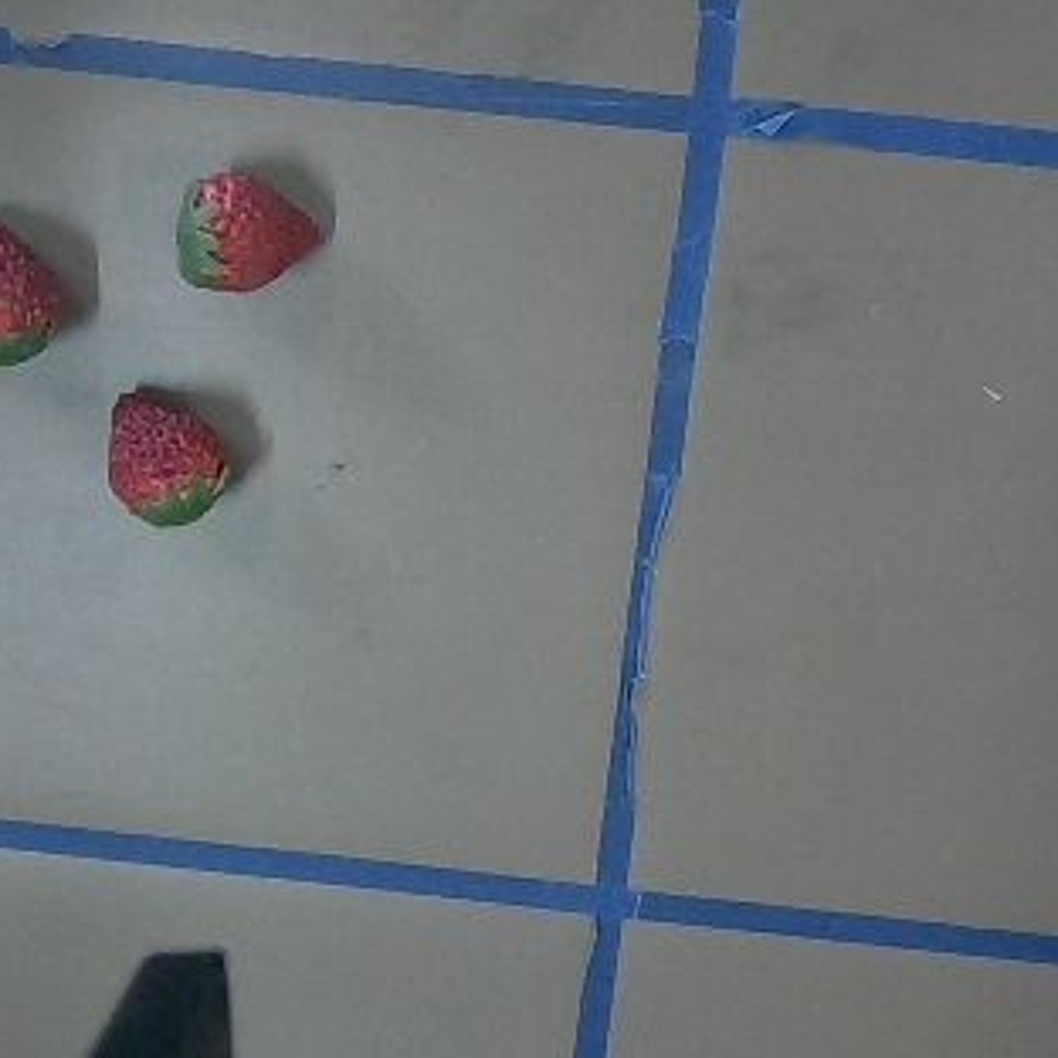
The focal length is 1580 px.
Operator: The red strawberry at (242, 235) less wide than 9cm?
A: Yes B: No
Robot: A
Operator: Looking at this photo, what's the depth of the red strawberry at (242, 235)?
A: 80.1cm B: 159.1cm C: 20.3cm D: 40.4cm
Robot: D
